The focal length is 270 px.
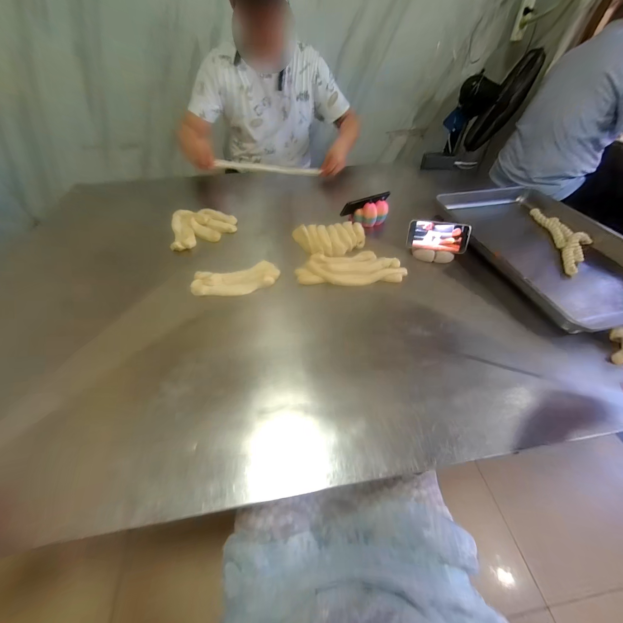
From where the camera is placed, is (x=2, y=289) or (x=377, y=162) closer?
(x=2, y=289)

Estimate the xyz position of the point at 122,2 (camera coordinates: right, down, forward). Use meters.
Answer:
(-0.744, -1.217, 1.065)

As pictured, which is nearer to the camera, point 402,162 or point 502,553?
point 502,553

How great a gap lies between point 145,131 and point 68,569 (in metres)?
1.700

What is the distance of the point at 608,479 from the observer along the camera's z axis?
2.995 ft

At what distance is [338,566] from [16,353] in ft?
3.128

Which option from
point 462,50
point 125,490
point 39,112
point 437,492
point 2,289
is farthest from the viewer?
point 462,50

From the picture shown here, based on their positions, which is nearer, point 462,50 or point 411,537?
point 411,537

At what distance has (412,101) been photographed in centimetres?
151.2

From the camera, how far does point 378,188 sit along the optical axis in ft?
5.998

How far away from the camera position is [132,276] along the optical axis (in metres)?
1.232

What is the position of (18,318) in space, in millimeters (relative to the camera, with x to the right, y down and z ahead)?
(-820, 21, 757)

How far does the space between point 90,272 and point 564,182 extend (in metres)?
1.903

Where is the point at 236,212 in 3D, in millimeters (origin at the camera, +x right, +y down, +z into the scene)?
(-380, -501, 1367)

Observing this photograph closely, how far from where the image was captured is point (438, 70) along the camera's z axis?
4.666 ft

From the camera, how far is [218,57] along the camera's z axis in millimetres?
993

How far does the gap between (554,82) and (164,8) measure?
1.566 m

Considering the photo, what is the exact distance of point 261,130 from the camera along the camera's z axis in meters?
1.119

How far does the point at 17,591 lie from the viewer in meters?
0.741

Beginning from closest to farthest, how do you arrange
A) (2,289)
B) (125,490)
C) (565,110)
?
(125,490) < (2,289) < (565,110)

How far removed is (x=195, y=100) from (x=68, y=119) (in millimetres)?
646

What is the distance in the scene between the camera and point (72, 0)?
102.1 centimetres

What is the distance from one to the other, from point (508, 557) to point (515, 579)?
0.165ft
